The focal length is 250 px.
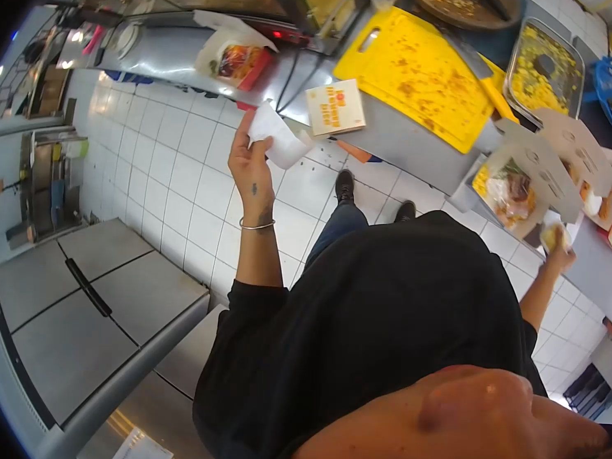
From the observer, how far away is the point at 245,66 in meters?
0.50

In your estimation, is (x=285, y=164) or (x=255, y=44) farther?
(x=255, y=44)

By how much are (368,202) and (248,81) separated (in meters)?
0.99

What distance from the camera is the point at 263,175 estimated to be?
33.9 centimetres

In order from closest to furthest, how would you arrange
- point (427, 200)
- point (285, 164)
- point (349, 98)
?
point (285, 164)
point (349, 98)
point (427, 200)

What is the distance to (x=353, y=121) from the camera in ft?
1.53

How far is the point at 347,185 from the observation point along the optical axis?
1346 mm

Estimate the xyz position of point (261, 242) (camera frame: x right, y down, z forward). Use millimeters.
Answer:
(-68, 20, 376)

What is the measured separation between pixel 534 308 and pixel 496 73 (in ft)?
1.70

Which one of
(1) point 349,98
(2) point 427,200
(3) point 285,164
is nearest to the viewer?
(3) point 285,164

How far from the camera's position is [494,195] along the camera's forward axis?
411 millimetres

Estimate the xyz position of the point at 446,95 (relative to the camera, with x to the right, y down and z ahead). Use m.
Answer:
(0.287, -0.292, 0.421)

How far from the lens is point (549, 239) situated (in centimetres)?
37.3

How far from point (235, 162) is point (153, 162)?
6.584 feet

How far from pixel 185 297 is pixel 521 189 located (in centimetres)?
193.2

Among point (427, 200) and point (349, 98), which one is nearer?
point (349, 98)

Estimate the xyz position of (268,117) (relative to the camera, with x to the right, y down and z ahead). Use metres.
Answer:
(-0.063, -0.170, 0.358)

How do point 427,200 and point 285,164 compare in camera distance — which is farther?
point 427,200

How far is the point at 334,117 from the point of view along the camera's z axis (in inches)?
18.76

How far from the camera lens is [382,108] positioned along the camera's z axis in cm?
48.2

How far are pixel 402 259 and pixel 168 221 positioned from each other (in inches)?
83.27

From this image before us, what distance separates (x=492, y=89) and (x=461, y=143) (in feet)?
0.49

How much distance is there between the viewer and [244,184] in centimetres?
34.6
